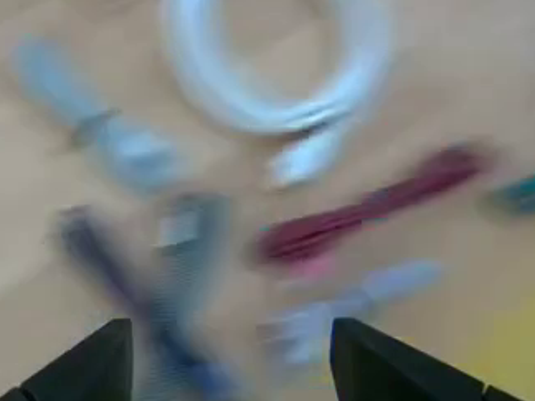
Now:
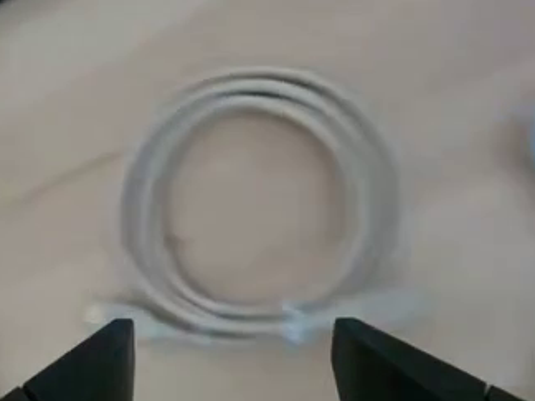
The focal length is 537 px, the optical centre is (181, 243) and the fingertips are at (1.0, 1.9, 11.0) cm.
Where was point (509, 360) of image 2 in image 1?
[31, 236]
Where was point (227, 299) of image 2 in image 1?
out of view
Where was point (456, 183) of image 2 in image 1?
out of view
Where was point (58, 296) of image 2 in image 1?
out of view
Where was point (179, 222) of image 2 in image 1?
out of view
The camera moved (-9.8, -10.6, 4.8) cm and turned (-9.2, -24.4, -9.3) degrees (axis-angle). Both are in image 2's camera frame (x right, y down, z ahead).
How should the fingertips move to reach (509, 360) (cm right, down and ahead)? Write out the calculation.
Same point in image 1: (31, 236)
Lens distortion: small
With the camera's turn undone = (31, 236) rotated by (9.2, 24.4, 9.3) degrees = (273, 144)
Parallax in x = 273 − 509 = -236 px
Pixels from centre = 273 − 181 = 92 px
Depth = (focal length × move right − pixels from centre × move ahead) / parallax = (537 × (-9.8) − 92 × 4.8) / (-236) = (-5262.6 − 441.6) / (-236) = -5704.2 / (-236) = 24.2 cm
Right of the camera ≈ 15.0 cm
Down from the camera ≈ 5.4 cm
Offset = (right, down, depth) − fingertips = (15.0, 5.4, 24.2) − (1.0, 1.9, 11.0) = (14.0, 3.5, 13.2) cm
If I closed now, would that point be between the fingertips? no
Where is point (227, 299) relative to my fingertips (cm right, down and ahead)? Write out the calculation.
Same point in image 1: out of view, so can't triangulate
Estimated depth ≈ 27.9 cm
Right of the camera = (x − centre x) × depth / focal length = (227 − 181) × 27.9 / 537 = 2.4 cm
Down from the camera = (y − centre y) × depth / focal length = (299 − 243) × 27.9 / 537 = 2.9 cm
Offset = (right, down, depth) − fingertips = (2.4, 2.9, 27.9) − (1.0, 1.9, 11.0) = (1.4, 1.0, 16.9) cm
If I closed now, would that point be between the fingertips? no
